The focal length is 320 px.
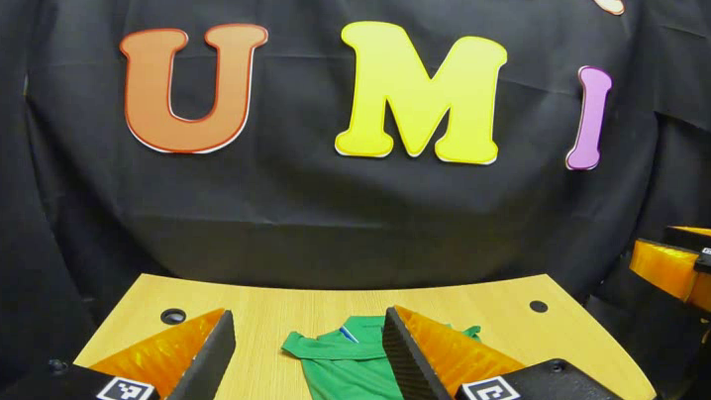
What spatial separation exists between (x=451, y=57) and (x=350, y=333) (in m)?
0.62

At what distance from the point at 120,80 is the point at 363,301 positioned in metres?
0.75

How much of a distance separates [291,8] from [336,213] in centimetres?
46.4

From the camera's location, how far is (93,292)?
0.58m

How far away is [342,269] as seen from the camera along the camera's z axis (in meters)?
0.68

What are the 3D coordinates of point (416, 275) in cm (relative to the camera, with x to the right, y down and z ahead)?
(14.6, 20.1, 71.7)

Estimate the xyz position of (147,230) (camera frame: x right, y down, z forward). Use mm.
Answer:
(-443, 79, 571)

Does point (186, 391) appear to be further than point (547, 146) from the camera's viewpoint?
No

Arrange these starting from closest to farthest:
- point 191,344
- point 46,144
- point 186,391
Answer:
point 186,391, point 191,344, point 46,144

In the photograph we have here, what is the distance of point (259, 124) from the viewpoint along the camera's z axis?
21.58 inches

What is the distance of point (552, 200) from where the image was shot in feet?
2.23

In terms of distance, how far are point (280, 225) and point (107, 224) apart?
41.3cm

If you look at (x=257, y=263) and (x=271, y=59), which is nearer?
(x=271, y=59)

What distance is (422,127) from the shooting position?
1.877 ft

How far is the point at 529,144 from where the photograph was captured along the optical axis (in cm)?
60.7

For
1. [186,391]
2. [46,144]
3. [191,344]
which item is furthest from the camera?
[46,144]

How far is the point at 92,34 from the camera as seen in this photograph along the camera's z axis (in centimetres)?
38.8

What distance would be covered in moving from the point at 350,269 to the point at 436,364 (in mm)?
598

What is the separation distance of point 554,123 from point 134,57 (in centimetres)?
90.8

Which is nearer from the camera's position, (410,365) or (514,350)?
(410,365)

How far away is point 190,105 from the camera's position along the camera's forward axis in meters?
0.51

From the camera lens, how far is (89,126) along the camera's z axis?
0.45 metres

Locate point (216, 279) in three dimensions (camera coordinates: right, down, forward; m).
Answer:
(-0.310, 0.210, 0.649)
